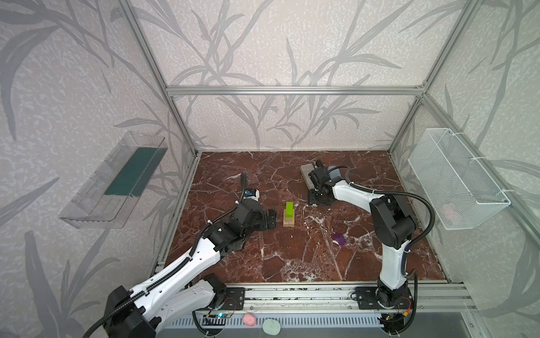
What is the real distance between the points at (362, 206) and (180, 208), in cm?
85.4
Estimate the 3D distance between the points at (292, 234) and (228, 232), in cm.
42.8
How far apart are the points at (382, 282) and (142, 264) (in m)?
0.900
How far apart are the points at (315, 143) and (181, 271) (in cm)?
97.1
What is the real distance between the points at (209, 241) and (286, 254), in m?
0.428
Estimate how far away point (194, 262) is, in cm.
47.8
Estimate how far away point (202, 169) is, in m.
1.154
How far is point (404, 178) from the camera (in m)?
1.171
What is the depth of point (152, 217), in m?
0.899
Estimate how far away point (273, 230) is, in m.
0.926
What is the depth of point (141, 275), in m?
0.825
